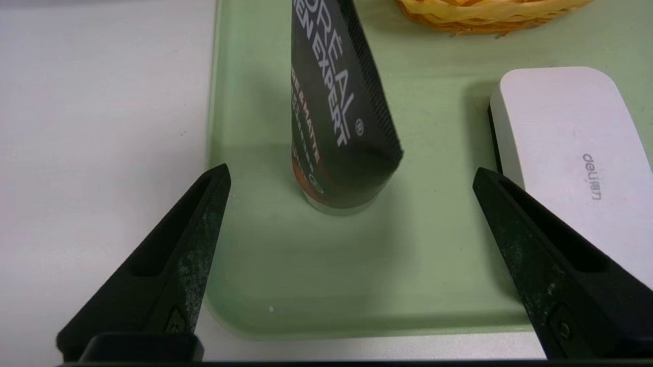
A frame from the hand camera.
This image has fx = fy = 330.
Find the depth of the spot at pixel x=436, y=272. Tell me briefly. I'd say 17.4 cm.
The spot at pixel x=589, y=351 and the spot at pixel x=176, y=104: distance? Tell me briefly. About 22.3 cm, straight-line.
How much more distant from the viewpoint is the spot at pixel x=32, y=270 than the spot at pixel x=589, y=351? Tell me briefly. The spot at pixel x=32, y=270 is 11.3 cm farther back.
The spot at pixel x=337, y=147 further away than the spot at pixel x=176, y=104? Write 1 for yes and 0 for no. 0
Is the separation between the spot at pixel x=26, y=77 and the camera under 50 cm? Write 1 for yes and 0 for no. 1
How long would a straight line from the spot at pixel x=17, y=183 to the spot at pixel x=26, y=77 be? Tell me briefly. Looks like 7.4 cm.
